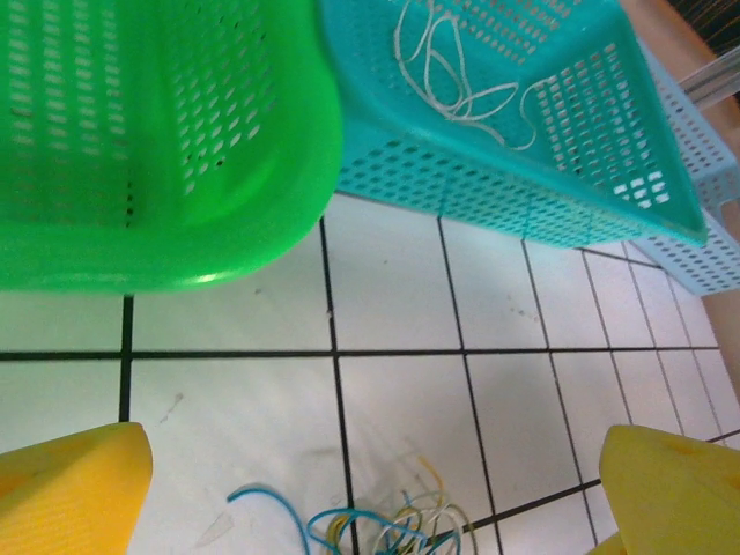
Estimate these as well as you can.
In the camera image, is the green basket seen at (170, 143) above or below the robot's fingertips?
above
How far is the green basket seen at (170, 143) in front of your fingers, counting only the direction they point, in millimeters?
147 millimeters
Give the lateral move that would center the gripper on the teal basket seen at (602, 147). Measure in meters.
right by 0.211 meters
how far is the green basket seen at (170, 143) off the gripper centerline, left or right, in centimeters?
left by 9.3 centimeters
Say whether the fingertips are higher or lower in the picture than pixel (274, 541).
higher
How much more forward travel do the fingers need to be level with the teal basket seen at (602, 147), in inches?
14.0 inches
